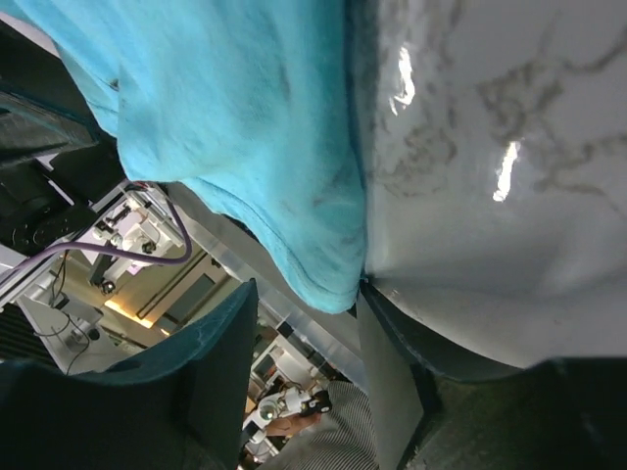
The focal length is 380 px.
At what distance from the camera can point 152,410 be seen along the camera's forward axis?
0.05 m

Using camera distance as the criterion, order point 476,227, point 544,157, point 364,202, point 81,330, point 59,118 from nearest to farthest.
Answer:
point 544,157 → point 476,227 → point 364,202 → point 59,118 → point 81,330

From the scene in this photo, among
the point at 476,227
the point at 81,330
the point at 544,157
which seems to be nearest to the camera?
the point at 544,157

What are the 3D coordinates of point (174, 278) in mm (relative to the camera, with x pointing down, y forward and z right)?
(550, 4935, -1767)

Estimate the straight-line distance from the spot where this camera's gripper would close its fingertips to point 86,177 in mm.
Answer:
358

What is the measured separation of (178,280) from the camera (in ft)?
16.34

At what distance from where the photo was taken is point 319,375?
3.161ft

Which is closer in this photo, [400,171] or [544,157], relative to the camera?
[544,157]

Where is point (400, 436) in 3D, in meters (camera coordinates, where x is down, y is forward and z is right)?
(0.039, 0.074, 0.017)

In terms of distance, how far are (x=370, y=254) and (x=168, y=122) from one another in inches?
2.83

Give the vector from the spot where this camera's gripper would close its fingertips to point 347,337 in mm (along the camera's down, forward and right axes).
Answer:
(51, 121, 27)

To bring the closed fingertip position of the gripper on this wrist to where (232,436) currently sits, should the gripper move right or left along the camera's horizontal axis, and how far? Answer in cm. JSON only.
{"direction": "left", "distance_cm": 1.8}

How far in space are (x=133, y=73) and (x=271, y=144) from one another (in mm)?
62

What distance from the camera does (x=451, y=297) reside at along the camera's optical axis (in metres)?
0.10

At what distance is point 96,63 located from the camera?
0.13 m

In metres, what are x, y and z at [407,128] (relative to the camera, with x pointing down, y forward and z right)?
(-0.017, 0.061, 0.015)

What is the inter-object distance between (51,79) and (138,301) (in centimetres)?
505.5

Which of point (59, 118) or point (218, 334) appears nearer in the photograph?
point (218, 334)

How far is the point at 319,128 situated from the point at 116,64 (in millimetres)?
88

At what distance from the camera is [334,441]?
0.92 meters

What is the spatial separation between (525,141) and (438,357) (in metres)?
0.05

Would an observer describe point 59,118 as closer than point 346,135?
No

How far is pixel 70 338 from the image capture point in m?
0.84

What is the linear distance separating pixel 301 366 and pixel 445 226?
37.00 inches

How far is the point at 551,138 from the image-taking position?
0.04 m

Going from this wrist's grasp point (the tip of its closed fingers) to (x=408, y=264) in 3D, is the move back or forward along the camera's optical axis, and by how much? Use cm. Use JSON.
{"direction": "back", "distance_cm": 4.5}

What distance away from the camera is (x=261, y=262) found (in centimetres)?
31.3
